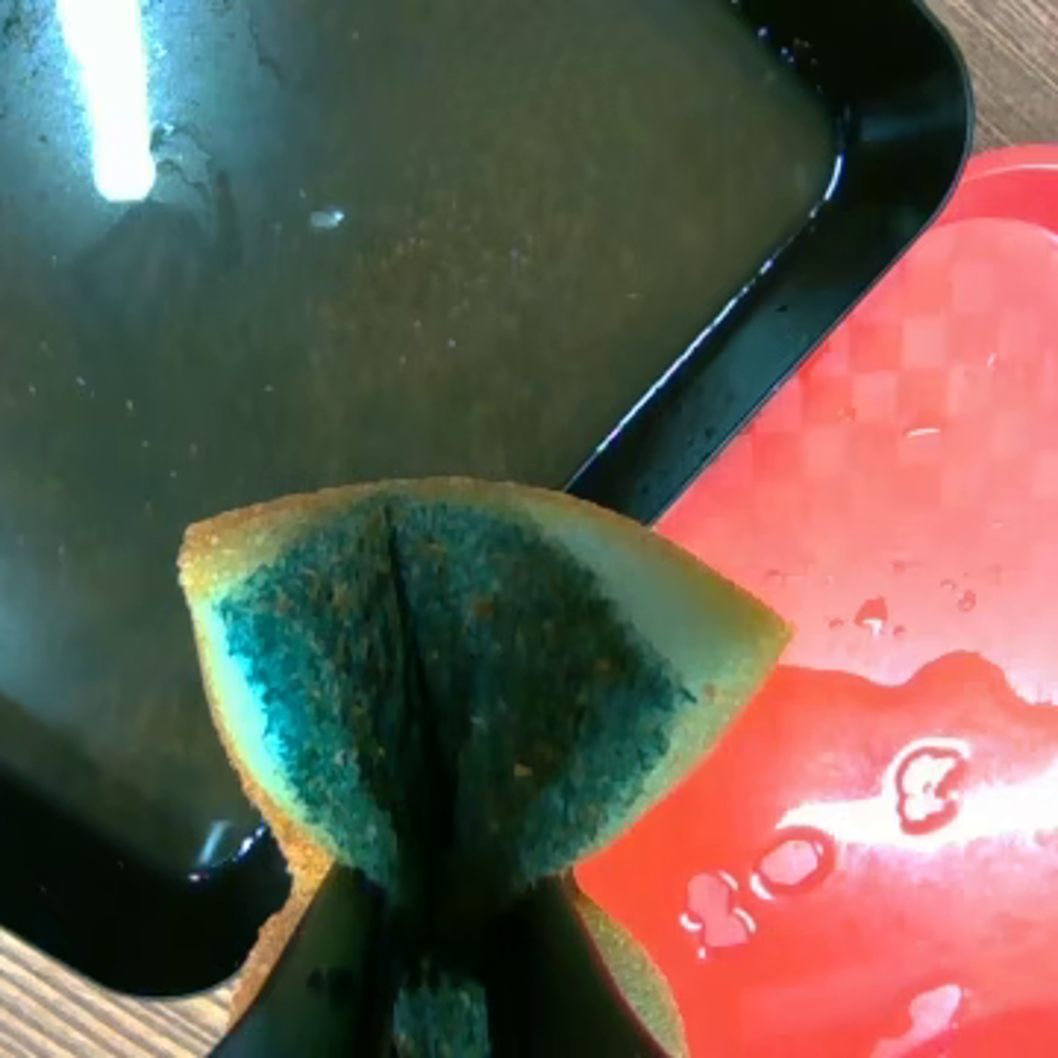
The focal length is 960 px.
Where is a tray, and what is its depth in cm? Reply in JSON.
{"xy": [72, 274], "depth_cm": 21.2}
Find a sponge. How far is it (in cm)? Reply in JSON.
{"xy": [483, 659], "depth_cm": 8.1}
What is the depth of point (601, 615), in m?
0.083
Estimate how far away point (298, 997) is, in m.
0.061
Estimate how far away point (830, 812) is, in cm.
26.8
